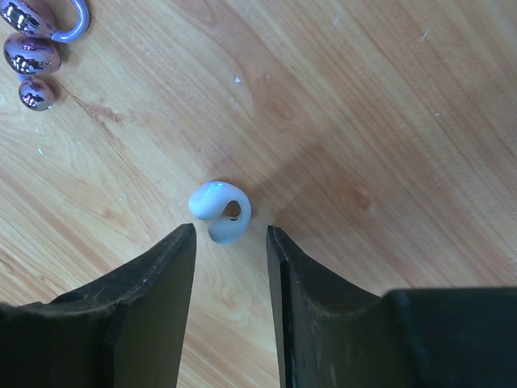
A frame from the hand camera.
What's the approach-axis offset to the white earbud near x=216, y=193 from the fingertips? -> The gripper's remaining advance to be level with the white earbud near x=216, y=193 is 0.6 cm.
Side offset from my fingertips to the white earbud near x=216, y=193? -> The side offset from the fingertips to the white earbud near x=216, y=193 works out to 0.5 cm to the left.
